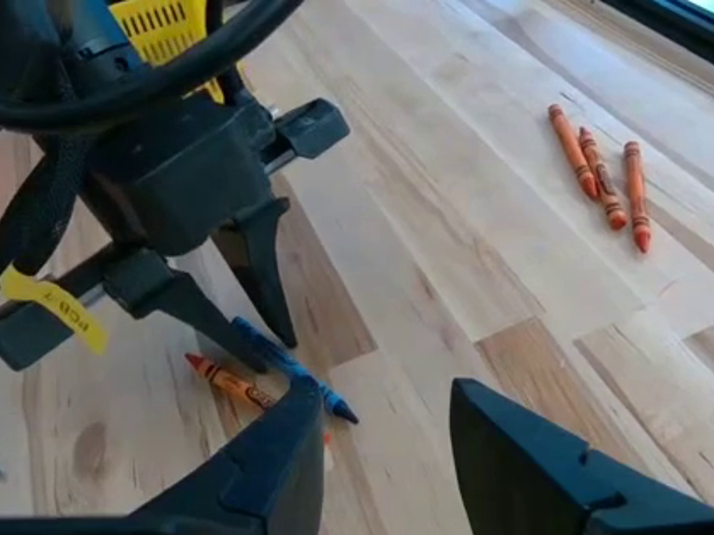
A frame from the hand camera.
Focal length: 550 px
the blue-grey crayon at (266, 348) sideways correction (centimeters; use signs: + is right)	-5.1
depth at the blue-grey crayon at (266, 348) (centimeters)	29.1
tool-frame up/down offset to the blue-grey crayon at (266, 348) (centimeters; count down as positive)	6.7
